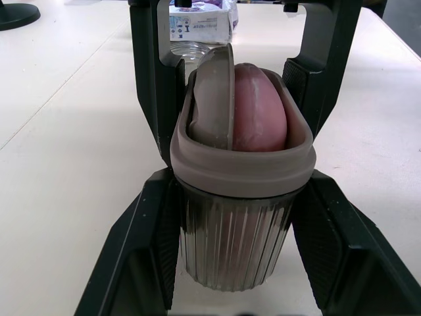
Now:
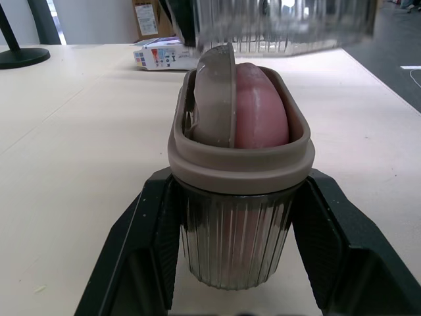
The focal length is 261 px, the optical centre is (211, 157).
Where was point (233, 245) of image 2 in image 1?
on the gripper
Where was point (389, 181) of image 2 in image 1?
out of view
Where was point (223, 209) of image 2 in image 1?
on the gripper
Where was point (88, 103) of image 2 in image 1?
[90, 87]
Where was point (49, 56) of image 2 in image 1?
[39, 16]
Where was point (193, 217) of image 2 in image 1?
on the gripper
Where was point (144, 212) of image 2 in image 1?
on the gripper
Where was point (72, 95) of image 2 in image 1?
[71, 73]
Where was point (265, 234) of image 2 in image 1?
on the gripper
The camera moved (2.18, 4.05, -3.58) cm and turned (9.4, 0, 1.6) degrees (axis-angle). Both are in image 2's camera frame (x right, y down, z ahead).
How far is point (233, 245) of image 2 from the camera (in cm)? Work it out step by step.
In image 1: it moves with the camera, so can't triangulate
Estimated depth ≈ 8.1 cm
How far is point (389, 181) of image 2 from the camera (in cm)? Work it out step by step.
In image 1: out of view, so can't triangulate
Estimated depth ≈ 18.4 cm
